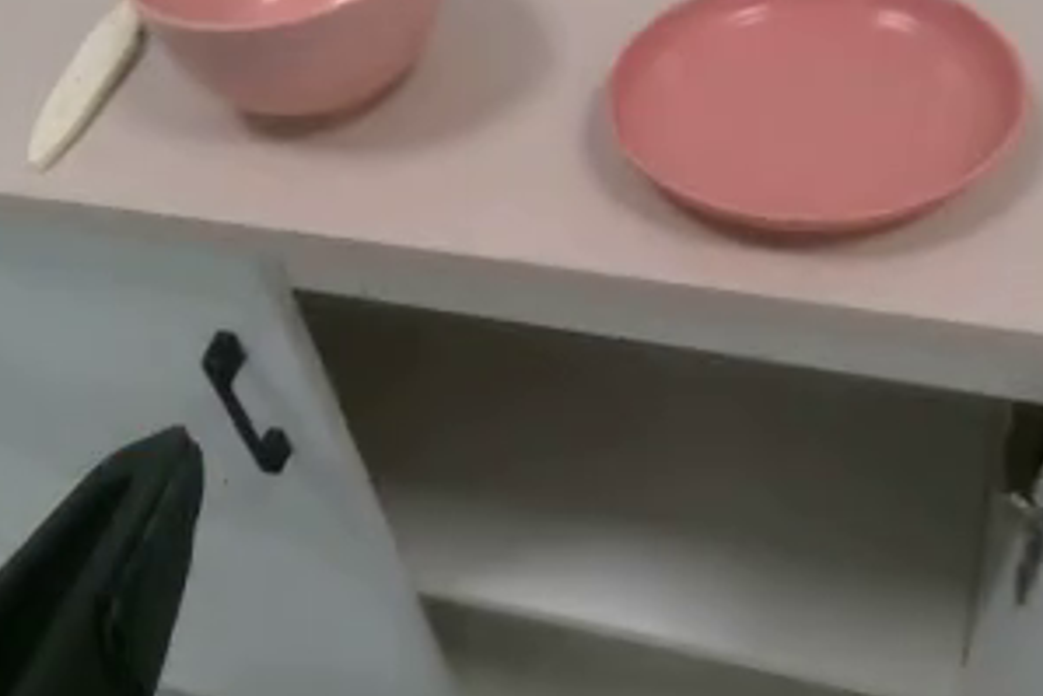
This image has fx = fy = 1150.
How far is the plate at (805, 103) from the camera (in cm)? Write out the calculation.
Real size ≈ 16.9 cm
Endpoints: (610, 103), (1027, 103)
Size in pixels = 1027 - 610 = 417 px
Depth = focal length * real size / size in pixels = 1150 * 16.9 / 417 = 46.6 cm
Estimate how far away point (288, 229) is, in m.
0.493
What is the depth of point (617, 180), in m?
0.486
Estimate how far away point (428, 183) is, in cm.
50.0
